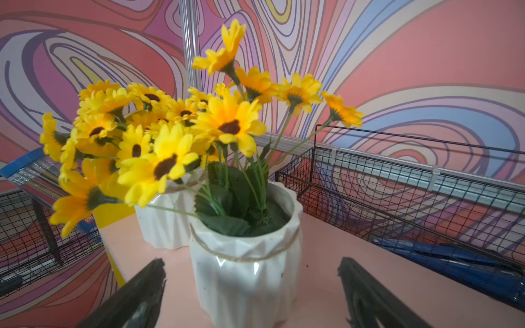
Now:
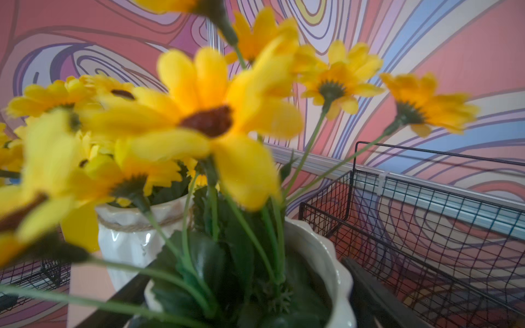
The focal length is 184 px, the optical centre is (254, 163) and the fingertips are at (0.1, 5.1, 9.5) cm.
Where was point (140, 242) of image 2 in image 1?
[171, 200]
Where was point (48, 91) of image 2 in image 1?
[105, 98]
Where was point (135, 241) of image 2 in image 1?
[167, 200]
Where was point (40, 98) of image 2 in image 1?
[100, 103]
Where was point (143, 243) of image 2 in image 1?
[173, 200]
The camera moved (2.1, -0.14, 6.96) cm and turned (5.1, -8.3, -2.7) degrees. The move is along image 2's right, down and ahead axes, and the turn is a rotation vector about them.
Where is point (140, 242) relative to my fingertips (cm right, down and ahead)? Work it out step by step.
Same point in image 1: (171, 200)
Lens distortion: small
Corrected for the turn = (171, 200) rotated by (-5.1, 8.3, 2.7) degrees = (198, 212)
Disparity in x = 198 - 140 = 58 px
Pixels from centre = 198 - 254 = -56 px
Depth = (focal length * move right - pixels from centre * move ahead) / disparity = (184 * 2.1 - (-56) * 6.96) / 58 = (386.4 - (-389.76)) / 58 = 776.16 / 58 = 13.4 cm
Right of the camera ~ -8.3 cm
Down from the camera ~ 5.3 cm
Offset = (right, down, depth) - fingertips = (-8.3, 5.3, 13.4) - (0.1, 5.1, 9.5) = (-8.4, 0.2, 3.9) cm
Between the fingers? no
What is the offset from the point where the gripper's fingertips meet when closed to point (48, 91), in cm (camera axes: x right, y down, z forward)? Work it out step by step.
Same point in image 1: (105, 98)
Lens distortion: small
Corrected for the turn = (105, 98) rotated by (-5.1, 8.3, 2.7) degrees = (150, 116)
Disparity in x = 150 - 48 = 102 px
Pixels from centre = 150 - 254 = -104 px
Depth = (focal length * move right - pixels from centre * move ahead) / disparity = (184 * 2.1 - (-104) * 6.96) / 102 = (386.4 - (-723.84)) / 102 = 1110.24 / 102 = 10.9 cm
Right of the camera ~ -12.2 cm
Down from the camera ~ -4.0 cm
Offset = (right, down, depth) - fingertips = (-12.2, -4.0, 10.9) - (0.1, 5.1, 9.5) = (-12.3, -9.1, 1.4) cm
Between the fingers? no
